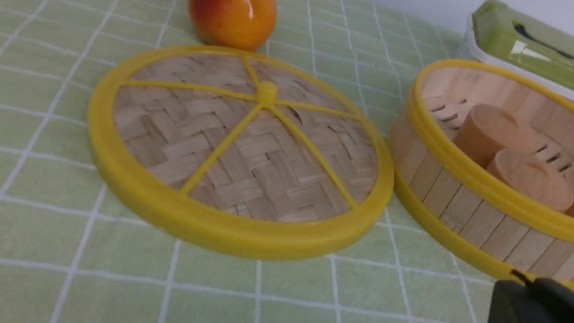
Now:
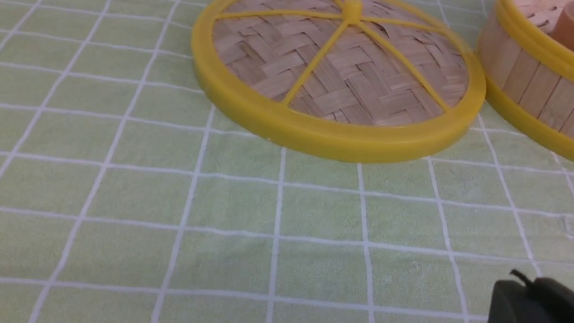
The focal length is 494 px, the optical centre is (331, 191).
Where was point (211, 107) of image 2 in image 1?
[102, 187]
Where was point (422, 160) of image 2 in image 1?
[325, 258]
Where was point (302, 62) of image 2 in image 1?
[208, 146]
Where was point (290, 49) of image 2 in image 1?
[197, 130]
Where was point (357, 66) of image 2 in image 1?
[267, 154]
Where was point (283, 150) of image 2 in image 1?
[177, 242]
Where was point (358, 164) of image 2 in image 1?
[258, 261]
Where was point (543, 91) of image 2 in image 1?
[446, 195]
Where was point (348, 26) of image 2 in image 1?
[262, 110]
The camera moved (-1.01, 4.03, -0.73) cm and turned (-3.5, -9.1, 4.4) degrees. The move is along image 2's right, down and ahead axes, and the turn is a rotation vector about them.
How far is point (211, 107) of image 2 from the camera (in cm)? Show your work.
Match in image 1: (102, 187)
Lens distortion: small
Corrected for the turn = (102, 187) rotated by (3.5, 9.1, -4.4) degrees = (190, 172)
Disparity in y = 172 − 107 = 65 px
Pixels from centre = 172 − 191 = -19 px
Depth = (focal length × move down − pixels from centre × move ahead) ÷ disparity = (494 × 4.03 − (-19) × (-0.73)) ÷ 65 = (1990.82 − 13.87) ÷ 65 = 1976.95 ÷ 65 = 30.4 cm
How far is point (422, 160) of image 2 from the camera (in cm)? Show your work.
Match in image 1: (325, 258)
Lens distortion: small
Corrected for the turn = (325, 258) rotated by (3.5, 9.1, -4.4) degrees = (408, 225)
Disparity in y = 225 − 160 = 65 px
Pixels from centre = 225 − 191 = 34 px
Depth = (focal length × move down − pixels from centre × move ahead) ÷ disparity = (494 × 4.03 − 34 × (-0.73)) ÷ 65 = (1990.82 − (-24.82)) ÷ 65 = 2015.64 ÷ 65 = 31.0 cm
